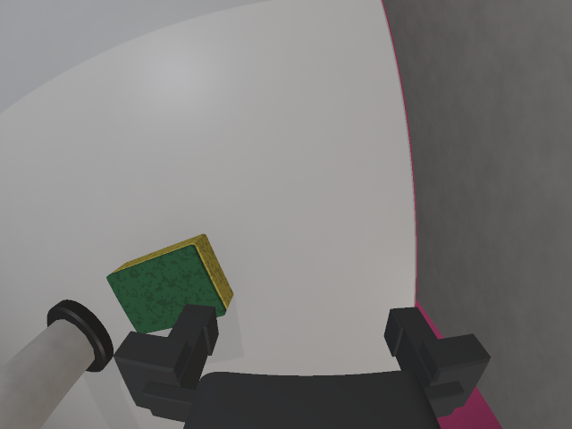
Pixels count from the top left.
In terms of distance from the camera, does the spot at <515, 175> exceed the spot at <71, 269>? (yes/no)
Yes
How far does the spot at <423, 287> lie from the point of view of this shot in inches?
Around 37.8 inches
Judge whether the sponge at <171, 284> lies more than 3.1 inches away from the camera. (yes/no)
Yes
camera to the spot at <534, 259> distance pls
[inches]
Around 14.4 inches
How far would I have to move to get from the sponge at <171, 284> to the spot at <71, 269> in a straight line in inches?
Around 5.6 inches
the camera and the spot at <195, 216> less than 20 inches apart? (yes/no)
Yes
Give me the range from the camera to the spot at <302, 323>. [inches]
Around 9.1 inches
